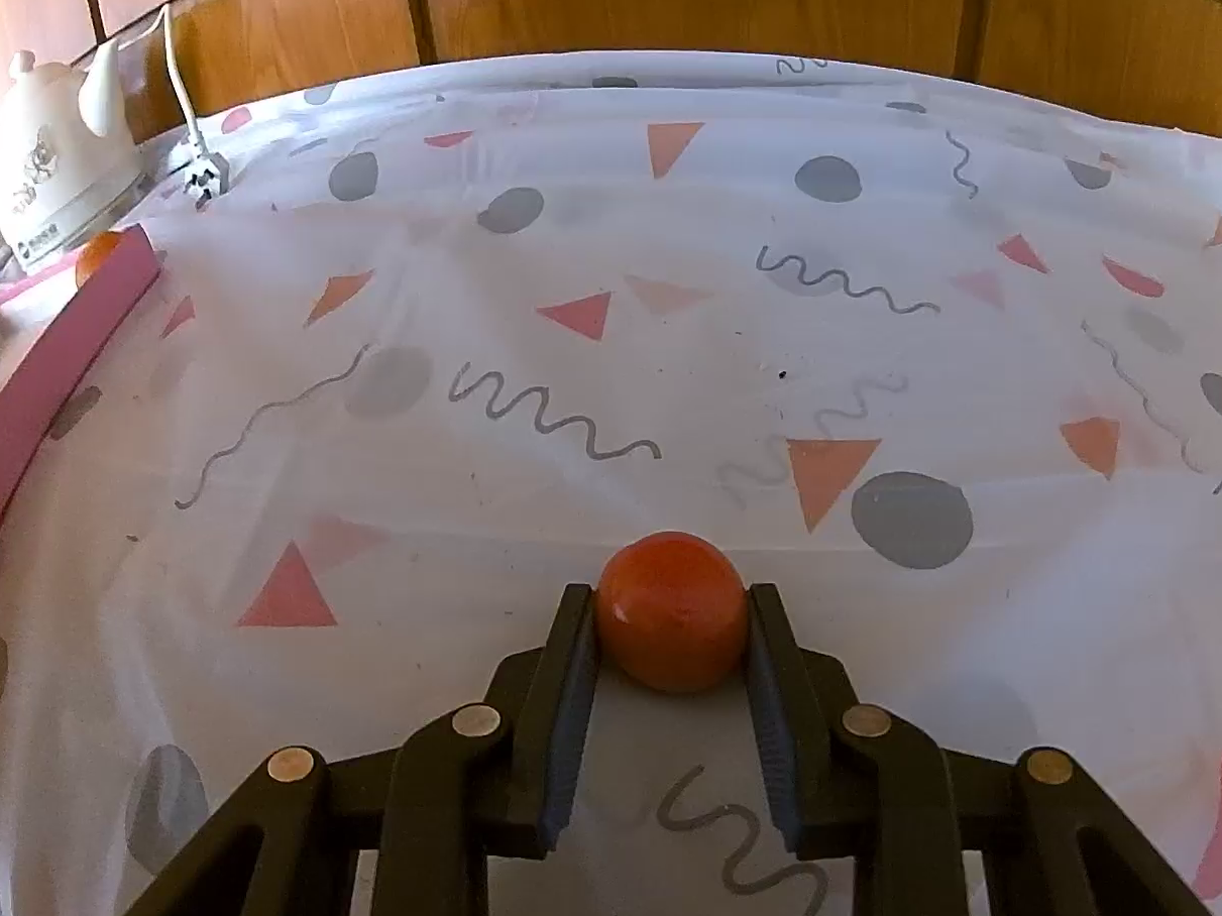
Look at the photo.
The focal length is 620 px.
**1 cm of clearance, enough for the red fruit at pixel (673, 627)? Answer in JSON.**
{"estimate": false}

